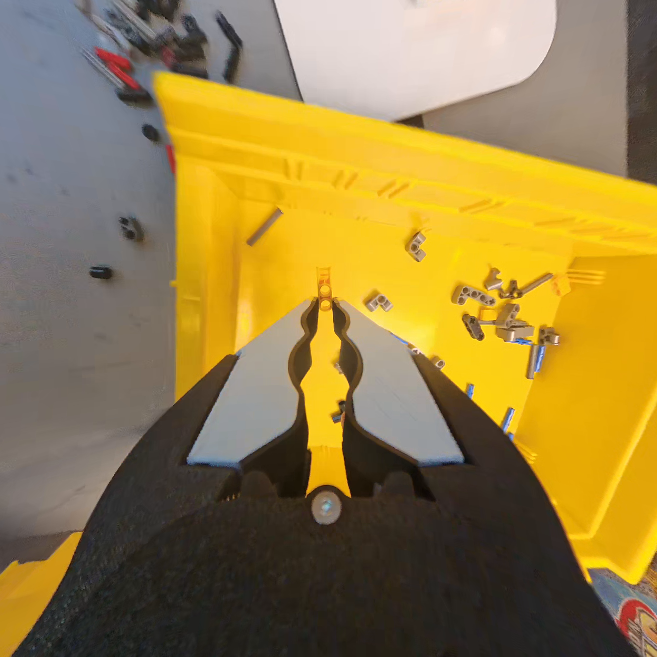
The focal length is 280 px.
What distance is the point at column 114, row 460 from the camera at? Reply in plain English. Answer: The depth is 220mm.
The point at column 92, row 405 is how far from the camera? Reply in plain English. Answer: Depth: 206mm.
Please determine how far apart the point at column 403, row 244 and the point at column 457, row 184 are. Reply in plain English. Answer: 81mm or so.
Identify the one closer to the camera: the point at column 372, row 465 or the point at column 403, row 244. Reply in plain English. Answer: Going with the point at column 372, row 465.
depth check: the point at column 158, row 230 beyond the point at column 457, row 184? Write 1 for yes and 0 for no. Answer: 1
